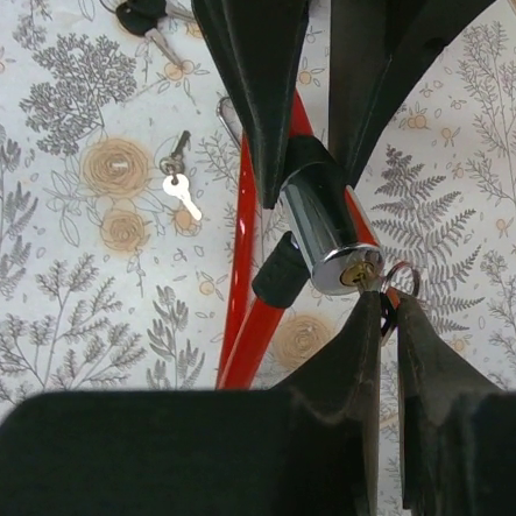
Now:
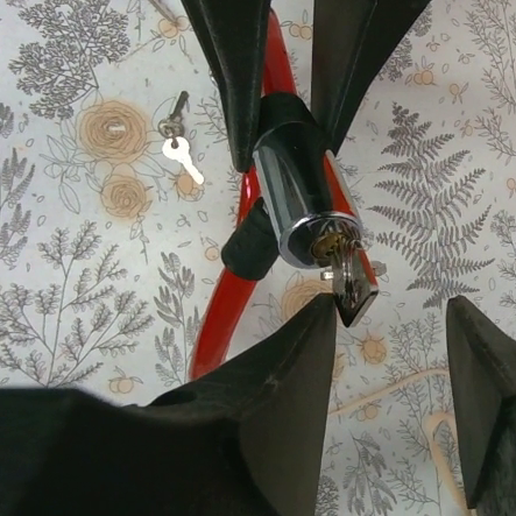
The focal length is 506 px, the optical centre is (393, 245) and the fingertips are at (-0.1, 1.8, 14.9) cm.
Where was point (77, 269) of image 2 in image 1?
[73, 301]
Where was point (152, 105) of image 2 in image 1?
[154, 143]
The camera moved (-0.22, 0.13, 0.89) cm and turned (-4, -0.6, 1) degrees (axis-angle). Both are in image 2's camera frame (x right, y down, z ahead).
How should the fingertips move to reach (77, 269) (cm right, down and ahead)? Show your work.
Same point in image 1: (73, 301)
Lens distortion: small
With the camera's turn undone = (73, 301) rotated by (4, 0.6, -1) degrees = (83, 271)
Parallax in x = 83 - 77 = 6 px, too small to triangulate
Depth ≈ 31.1 cm
Right of the camera ≈ -19.7 cm
Down from the camera ≈ 1.5 cm
Offset = (right, down, depth) - fingertips = (-19.7, 1.5, 31.1) - (-0.1, 1.8, 14.9) = (-19.6, -0.3, 16.2) cm
Between the fingers? no
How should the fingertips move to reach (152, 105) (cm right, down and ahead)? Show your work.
Same point in image 1: (154, 143)
Lens distortion: small
With the camera's turn undone = (154, 143) rotated by (4, 0.6, -1) degrees = (155, 110)
Parallax in y = 110 - 105 = 5 px, too small to triangulate
Depth ≈ 32.6 cm
Right of the camera ≈ -15.8 cm
Down from the camera ≈ -9.1 cm
Offset = (right, down, depth) - fingertips = (-15.8, -9.1, 32.6) - (-0.1, 1.8, 14.9) = (-15.7, -10.9, 17.7) cm
Between the fingers? no
